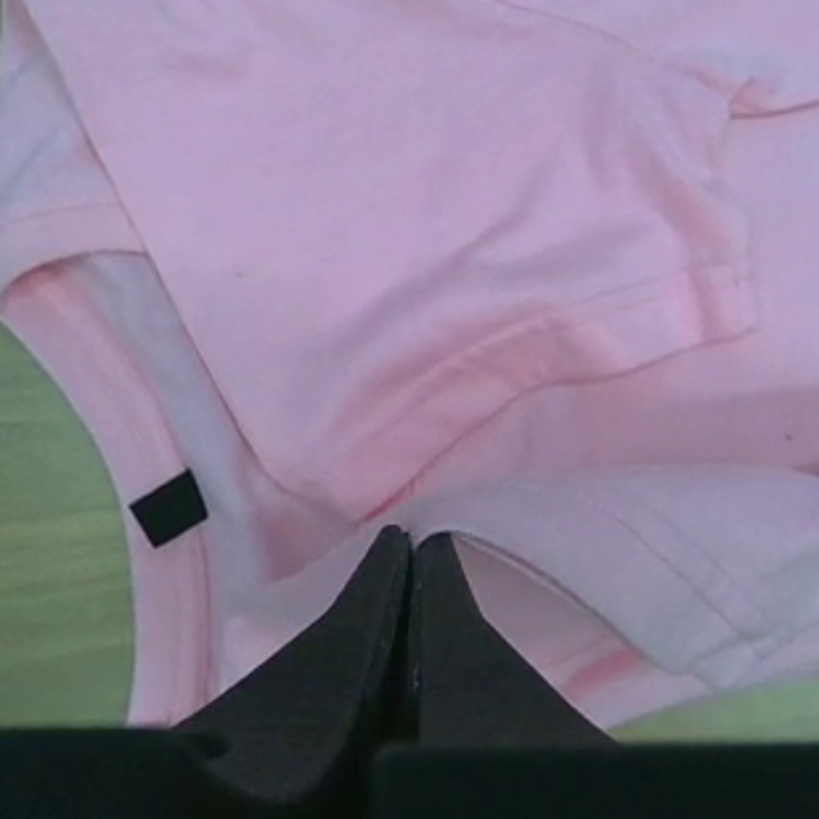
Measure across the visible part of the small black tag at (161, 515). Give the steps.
Physical size ≈ 2.0 cm
Edge pixels: (142, 527), (199, 494)
Size in pixels = √((199 − 142)² + (527 − 494)²) = 66 px
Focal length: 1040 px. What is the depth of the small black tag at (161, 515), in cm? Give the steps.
Depth = focal length × physical size ÷ size in pixels = 1040 × 2.0 ÷ 66 = 31.5 cm
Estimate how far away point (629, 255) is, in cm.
32.0
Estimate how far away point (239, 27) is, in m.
0.31
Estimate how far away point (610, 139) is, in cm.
32.2
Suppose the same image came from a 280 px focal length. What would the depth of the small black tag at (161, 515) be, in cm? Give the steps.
Depth = focal length × physical size ÷ size in pixels = 280 × 2.0 ÷ 66 = 8.5 cm
